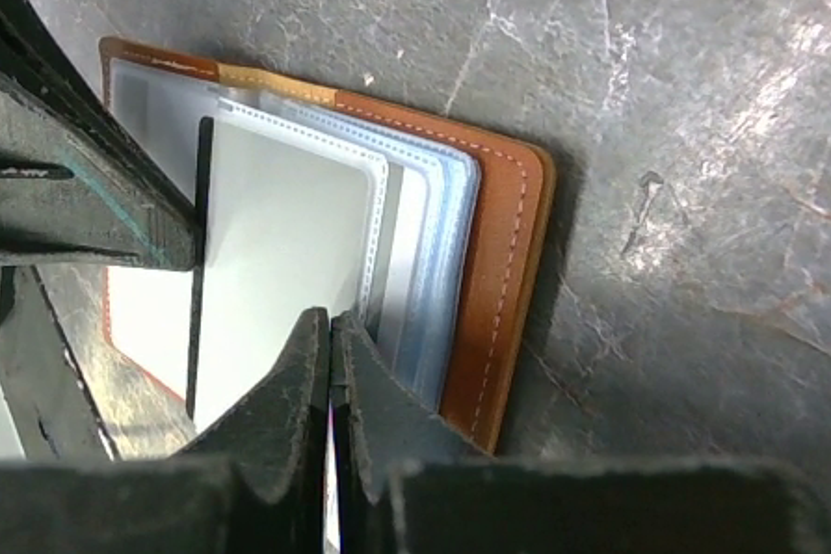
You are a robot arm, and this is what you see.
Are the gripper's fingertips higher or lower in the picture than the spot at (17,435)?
higher
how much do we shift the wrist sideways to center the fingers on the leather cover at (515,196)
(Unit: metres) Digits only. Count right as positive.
0.031
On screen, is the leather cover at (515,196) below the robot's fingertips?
no
